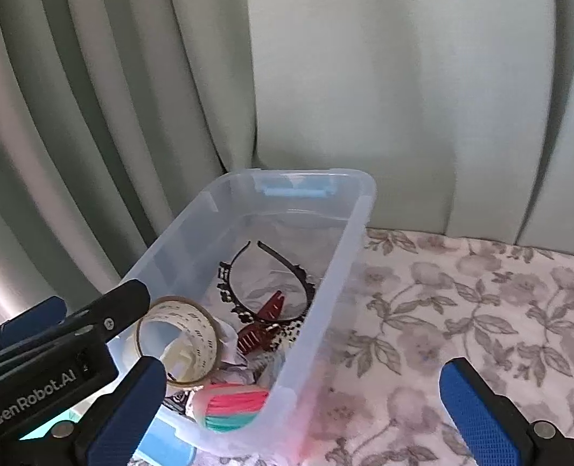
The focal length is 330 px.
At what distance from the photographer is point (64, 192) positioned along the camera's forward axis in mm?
290

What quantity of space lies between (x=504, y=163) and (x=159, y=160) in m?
0.457

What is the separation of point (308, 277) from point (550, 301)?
0.348 m

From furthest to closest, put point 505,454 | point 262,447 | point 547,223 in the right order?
point 547,223 > point 262,447 > point 505,454

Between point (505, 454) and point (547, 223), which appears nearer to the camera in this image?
point (505, 454)

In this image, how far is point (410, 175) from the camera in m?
0.412

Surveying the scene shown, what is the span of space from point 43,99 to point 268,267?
0.396m

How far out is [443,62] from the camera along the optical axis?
30.4cm

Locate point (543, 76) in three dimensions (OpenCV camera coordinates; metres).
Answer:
(0.252, -0.166, 0.231)

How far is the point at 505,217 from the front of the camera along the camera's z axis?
0.379 m

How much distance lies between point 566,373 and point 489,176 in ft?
0.838

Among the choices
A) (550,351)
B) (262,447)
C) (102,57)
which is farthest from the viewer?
(102,57)

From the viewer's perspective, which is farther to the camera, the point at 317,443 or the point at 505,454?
the point at 317,443

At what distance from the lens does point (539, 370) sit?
0.886 ft

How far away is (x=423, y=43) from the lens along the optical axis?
30.2 centimetres

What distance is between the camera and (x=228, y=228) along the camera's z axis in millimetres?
437

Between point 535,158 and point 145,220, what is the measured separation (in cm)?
52.1

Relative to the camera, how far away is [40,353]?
0.251 ft

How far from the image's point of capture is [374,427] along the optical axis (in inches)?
11.25

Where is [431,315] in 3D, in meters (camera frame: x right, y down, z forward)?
(0.178, 0.100, 0.374)

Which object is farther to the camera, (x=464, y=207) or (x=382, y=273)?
(x=382, y=273)

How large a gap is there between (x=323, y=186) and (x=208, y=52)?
9.17 inches

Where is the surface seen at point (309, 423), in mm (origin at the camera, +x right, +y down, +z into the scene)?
(23, 198, 306)
